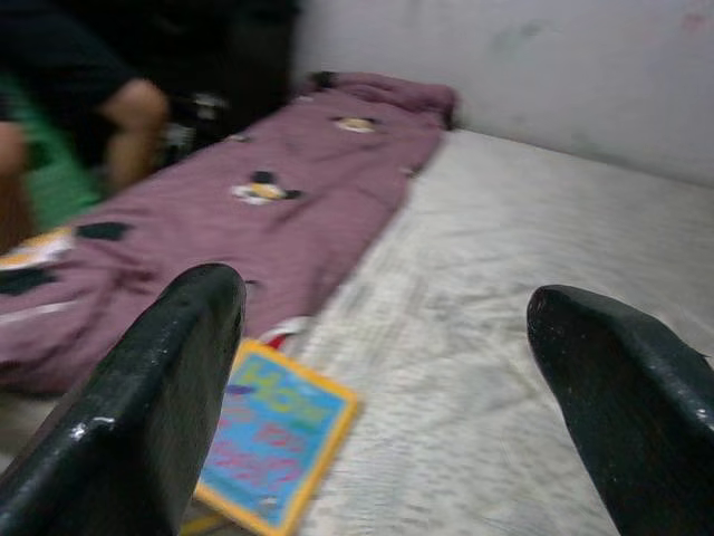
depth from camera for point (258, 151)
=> about 103.3 centimeters
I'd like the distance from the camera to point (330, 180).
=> about 94.3 centimeters
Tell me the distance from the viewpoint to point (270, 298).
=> about 62.1 centimeters
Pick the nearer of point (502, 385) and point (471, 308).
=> point (502, 385)
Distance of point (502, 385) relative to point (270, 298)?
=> about 32.7 centimeters
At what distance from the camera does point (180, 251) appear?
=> about 69.3 centimeters
